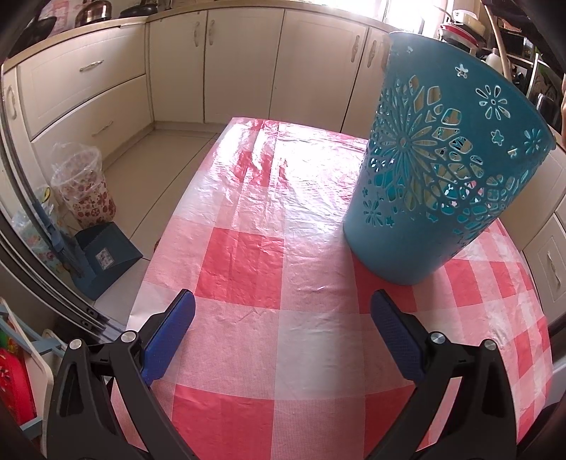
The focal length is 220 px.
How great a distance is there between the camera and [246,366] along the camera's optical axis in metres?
0.103

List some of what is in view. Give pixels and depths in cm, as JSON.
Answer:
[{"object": "basket", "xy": [434, 170], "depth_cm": 8.5}, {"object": "tablecloth", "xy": [247, 248], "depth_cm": 15.6}]

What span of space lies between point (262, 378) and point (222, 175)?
0.173 meters

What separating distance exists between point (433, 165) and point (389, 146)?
3.0cm

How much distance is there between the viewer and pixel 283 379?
0.101 meters

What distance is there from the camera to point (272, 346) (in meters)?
0.114

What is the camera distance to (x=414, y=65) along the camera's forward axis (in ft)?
0.219

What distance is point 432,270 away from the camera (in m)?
0.139

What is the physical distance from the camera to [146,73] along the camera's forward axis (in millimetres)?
810

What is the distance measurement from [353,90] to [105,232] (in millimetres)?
1197

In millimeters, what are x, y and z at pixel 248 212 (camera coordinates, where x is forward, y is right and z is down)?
(178, -27, -14)

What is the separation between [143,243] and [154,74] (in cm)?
97.7

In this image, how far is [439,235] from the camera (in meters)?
0.104

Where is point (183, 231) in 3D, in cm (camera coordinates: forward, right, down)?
(15.1, -7.3, 0.1)

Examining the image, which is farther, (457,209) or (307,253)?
(307,253)

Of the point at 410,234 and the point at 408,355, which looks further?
the point at 410,234

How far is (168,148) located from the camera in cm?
100.1

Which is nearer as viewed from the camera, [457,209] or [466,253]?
[457,209]
